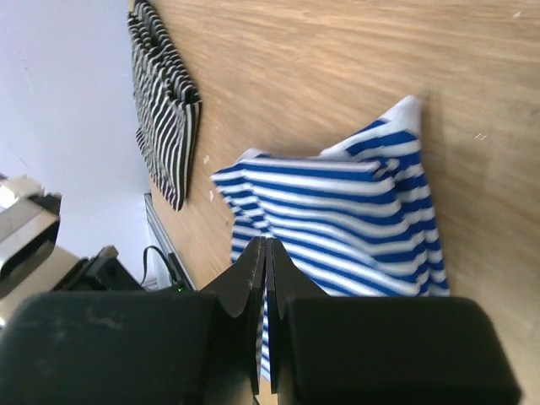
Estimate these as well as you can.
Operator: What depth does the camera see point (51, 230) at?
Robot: The depth is 19.8cm.
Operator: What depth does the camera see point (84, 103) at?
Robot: The depth is 62.1cm.
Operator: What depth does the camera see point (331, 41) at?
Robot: The depth is 17.2cm.
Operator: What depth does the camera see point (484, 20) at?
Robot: The depth is 11.0cm.
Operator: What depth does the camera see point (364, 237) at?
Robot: The depth is 15.9cm.
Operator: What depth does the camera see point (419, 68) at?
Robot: The depth is 13.3cm.
